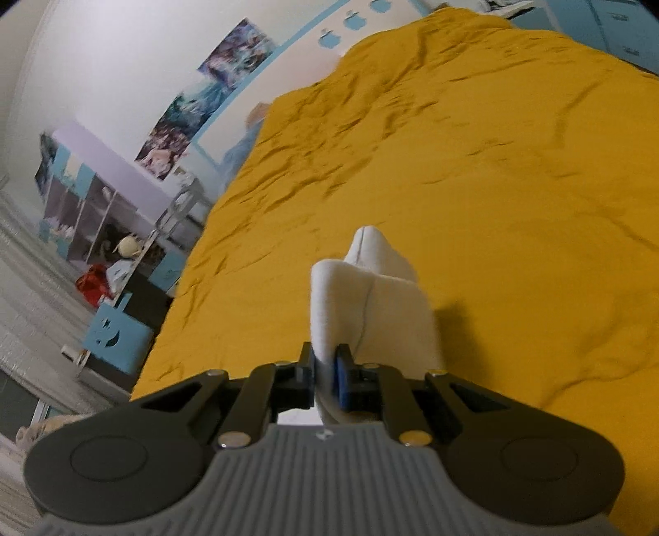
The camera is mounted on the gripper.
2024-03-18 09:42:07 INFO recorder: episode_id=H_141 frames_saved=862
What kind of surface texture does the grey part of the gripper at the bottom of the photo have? Parallel ridges
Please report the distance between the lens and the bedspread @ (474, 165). 36.7cm
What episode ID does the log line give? H_141
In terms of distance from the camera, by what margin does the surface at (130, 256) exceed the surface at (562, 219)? 162.0cm
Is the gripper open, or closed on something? The gripper is closed on a piece of white fabric.
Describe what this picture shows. A black and grey gripper holds a white piece of fabric over a bed with a mustard-yellow cover, with shelves, a desk and wall posters in the background.
